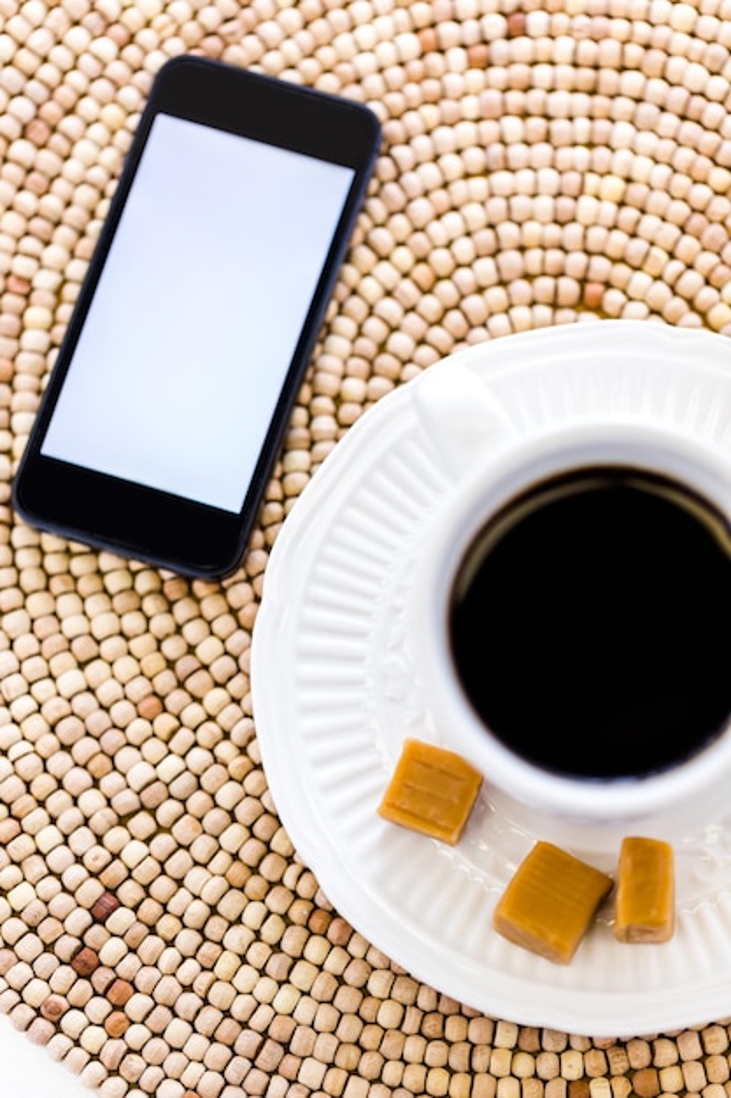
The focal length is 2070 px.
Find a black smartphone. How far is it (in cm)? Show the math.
Location: (197, 316)
Endpoints: (116, 551), (281, 81)
Size in pixels = √((281 - 116)² + (551 - 81)²) = 498 px
True size ≈ 12.9 cm
Depth = focal length · true size / size in pixels = 2070 · 12.9 / 498 = 53.6 cm
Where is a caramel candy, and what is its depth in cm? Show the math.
Location: (551, 902)
Endpoints: (523, 946), (577, 858)
Size in pixels = √((577 - 523)² + (946 - 858)²) = 103 px
True size ≈ 2.3 cm
Depth = focal length · true size / size in pixels = 2070 · 2.3 / 103 = 46.2 cm
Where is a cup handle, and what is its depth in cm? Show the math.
Location: (460, 416)
Endpoints: (433, 365), (481, 458)
Size in pixels = √((481 - 433)² + (458 - 365)²) = 105 px
True size ≈ 2.2 cm
Depth = focal length · true size / size in pixels = 2070 · 2.2 / 105 = 43.4 cm
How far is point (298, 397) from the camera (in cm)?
54.0
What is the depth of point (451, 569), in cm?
44.9
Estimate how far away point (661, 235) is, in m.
0.539
